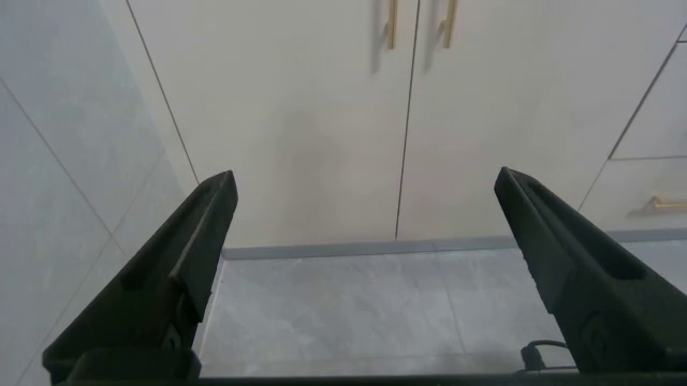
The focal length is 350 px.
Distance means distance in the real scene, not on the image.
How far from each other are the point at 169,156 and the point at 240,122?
0.510 ft

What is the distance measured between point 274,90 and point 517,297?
2.350 feet

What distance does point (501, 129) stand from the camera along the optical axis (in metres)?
0.631

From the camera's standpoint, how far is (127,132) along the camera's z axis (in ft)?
1.748

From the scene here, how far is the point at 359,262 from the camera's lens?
0.901m

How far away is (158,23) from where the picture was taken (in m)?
0.490

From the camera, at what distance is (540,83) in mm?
575

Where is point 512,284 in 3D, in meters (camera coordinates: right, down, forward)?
(0.421, 0.215, 0.843)

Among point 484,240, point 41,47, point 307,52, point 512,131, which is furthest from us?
point 484,240

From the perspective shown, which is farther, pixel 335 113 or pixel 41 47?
pixel 335 113

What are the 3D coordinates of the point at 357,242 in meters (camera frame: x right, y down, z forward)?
(0.043, 0.108, 0.818)

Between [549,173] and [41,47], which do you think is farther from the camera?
[549,173]

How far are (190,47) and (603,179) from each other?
32.43 inches

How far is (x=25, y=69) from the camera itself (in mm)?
379

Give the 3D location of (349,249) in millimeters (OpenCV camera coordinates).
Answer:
(25, 135, 897)

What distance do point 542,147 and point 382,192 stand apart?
31.6cm

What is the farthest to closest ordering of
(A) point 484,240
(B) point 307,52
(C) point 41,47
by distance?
1. (A) point 484,240
2. (B) point 307,52
3. (C) point 41,47

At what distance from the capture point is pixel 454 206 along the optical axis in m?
0.757

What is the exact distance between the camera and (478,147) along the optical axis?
25.80 inches

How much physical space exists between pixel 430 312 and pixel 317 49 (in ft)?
2.001

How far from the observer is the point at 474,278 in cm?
85.9

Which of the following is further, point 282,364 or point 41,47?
point 282,364

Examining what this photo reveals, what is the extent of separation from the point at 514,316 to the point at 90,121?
2.893 ft
